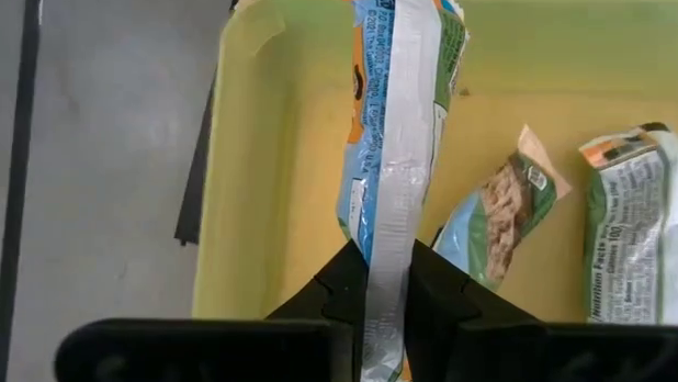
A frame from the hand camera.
Is the spot at pixel <262, 224> nearer to the camera than the green-orange granola bar seen at <399, 123>, or the other way round? The green-orange granola bar seen at <399, 123>.
What's the distance from my viewpoint to the spot at pixel <467, 126>? 0.164 m.
Depth estimate for the spot at pixel <488, 20>, please. 0.120 m.
